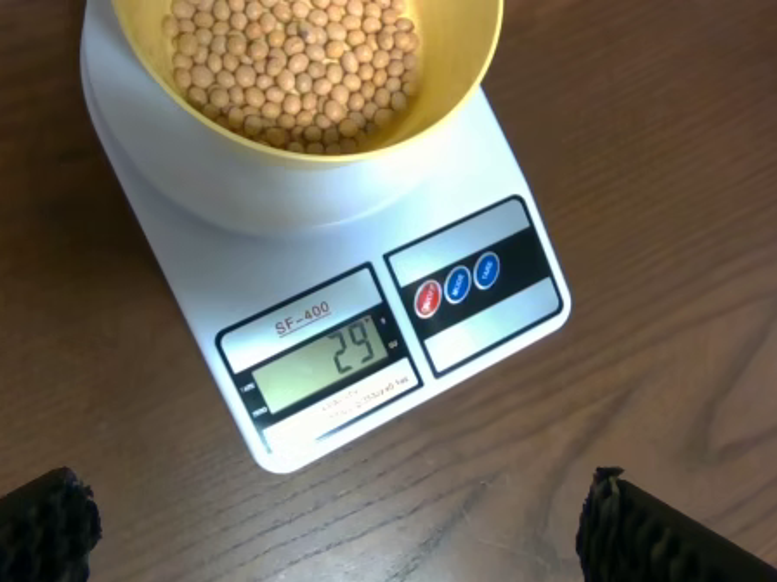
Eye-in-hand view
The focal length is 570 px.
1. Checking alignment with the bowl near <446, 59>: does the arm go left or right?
My answer: right.
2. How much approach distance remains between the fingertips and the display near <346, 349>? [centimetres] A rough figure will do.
Roughly 12cm.
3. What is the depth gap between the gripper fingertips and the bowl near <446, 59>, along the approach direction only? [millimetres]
About 148mm along the axis.
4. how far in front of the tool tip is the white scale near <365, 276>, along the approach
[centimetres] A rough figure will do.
Looks like 14cm.
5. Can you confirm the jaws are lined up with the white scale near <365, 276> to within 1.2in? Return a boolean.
true
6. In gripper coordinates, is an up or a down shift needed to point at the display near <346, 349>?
It's down.
